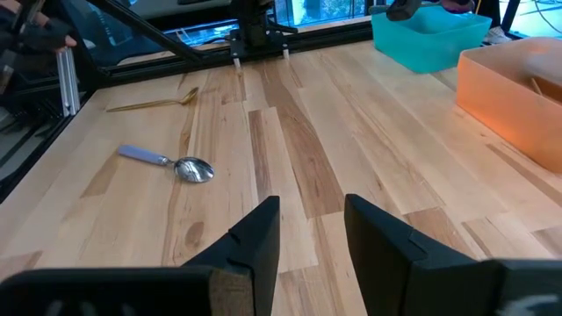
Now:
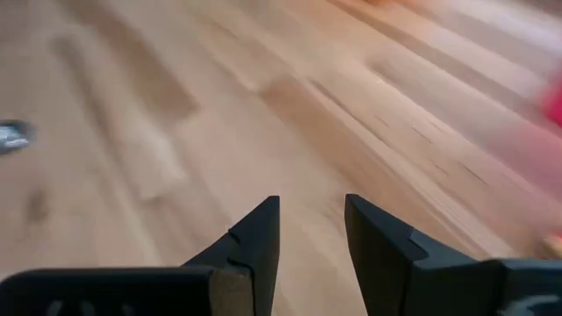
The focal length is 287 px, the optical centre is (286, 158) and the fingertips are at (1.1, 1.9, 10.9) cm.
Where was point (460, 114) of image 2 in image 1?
out of view
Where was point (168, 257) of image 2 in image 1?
out of view
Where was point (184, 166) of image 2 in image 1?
[320, 256]
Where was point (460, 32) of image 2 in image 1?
out of view
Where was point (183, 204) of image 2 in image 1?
[309, 290]
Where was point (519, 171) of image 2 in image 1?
out of view
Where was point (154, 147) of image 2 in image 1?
[298, 225]
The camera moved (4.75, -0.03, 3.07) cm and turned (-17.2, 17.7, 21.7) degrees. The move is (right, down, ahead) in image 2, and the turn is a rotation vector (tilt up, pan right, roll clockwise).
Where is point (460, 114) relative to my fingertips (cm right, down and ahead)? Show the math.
Match in image 1: out of view, so can't triangulate
Depth by eye ≈ 21.8 cm
Right of the camera ≈ 13.4 cm
Down from the camera ≈ -3.4 cm
Offset = (right, down, depth) - fingertips = (13.4, -3.4, 21.8) - (1.1, 1.9, 10.9) = (12.3, -5.3, 10.9) cm
Would closing now pinch that exact spot? no
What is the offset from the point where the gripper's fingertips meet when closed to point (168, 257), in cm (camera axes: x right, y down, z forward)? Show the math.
Match in image 1: out of view, so can't triangulate
Depth by eye ≈ 19.2 cm
Right of the camera = (x - centre x) * depth / focal length = (168 - 286) * 19.2 / 287 = -7.9 cm
Down from the camera = (y - centre y) * depth / focal length = (257 - 158) * 19.2 / 287 = 6.6 cm
Offset = (right, down, depth) - fingertips = (-7.9, 6.6, 19.2) - (1.1, 1.9, 10.9) = (-9.0, 4.7, 8.3) cm
Would closing now pinch that exact spot? no
